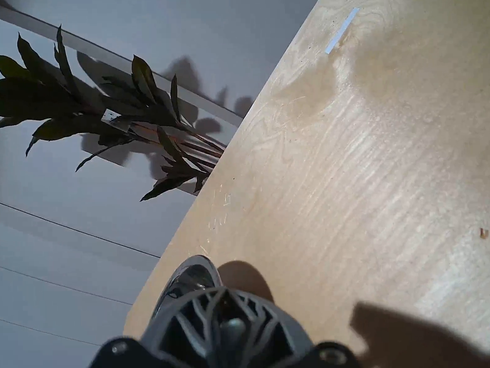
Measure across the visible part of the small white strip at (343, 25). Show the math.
Actual size ≈ 4.5 cm
Endpoints: (325, 53), (357, 7)
Size in pixels = √((357 - 325)² + (53 - 7)²) = 56 px
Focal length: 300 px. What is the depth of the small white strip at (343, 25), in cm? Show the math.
Depth = focal length × actual size / size in pixels = 300 × 4.5 / 56 = 24.1 cm
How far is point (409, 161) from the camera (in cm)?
13.8
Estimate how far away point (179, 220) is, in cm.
215.2
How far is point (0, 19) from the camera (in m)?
1.140
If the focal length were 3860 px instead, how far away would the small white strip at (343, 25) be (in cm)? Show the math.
Depth = focal length × actual size / size in pixels = 3860 × 4.5 / 56 = 310.2 cm
